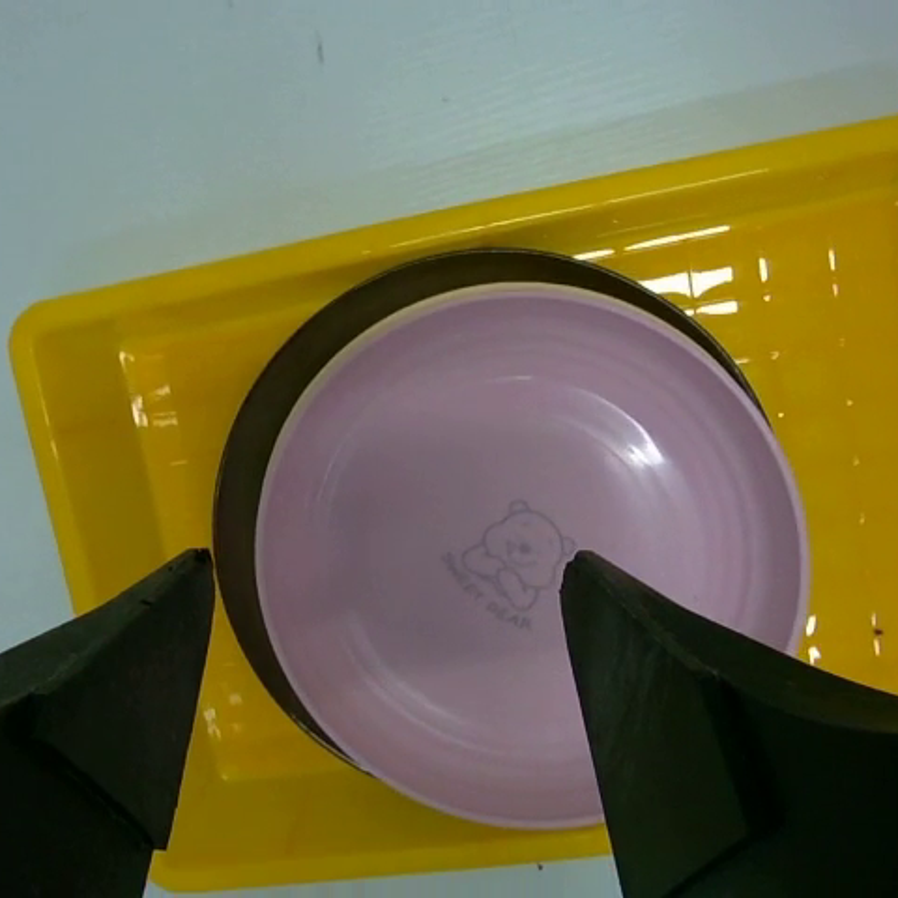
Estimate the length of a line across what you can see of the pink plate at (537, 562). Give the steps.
Real size: about 19.7 cm
Edges: (317, 721), (718, 366)
Size in pixels = sqrt((718 - 317)^2 + (721 - 366)^2) = 536 px
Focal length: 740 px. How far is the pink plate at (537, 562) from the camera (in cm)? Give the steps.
Distance from the camera = focal length * real size / size in pixels = 740 * 19.7 / 536 = 27.2 cm
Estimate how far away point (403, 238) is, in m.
0.261
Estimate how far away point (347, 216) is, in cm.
31.5
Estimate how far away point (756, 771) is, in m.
0.071
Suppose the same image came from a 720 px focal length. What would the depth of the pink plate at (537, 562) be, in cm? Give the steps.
Distance from the camera = focal length * real size / size in pixels = 720 * 19.7 / 536 = 26.5 cm
